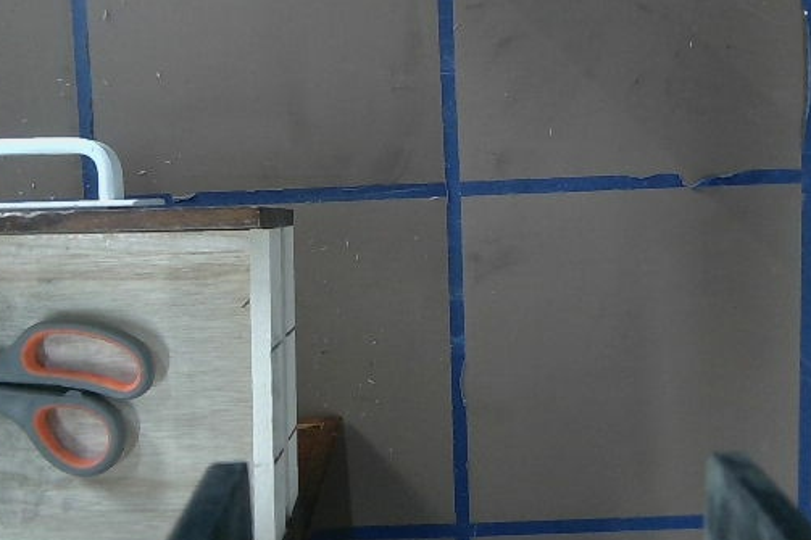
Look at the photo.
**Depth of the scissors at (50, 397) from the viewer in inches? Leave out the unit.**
14.9

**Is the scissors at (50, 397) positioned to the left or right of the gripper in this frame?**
left

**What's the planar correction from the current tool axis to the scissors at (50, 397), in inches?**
left: 7.9; down: 2.4

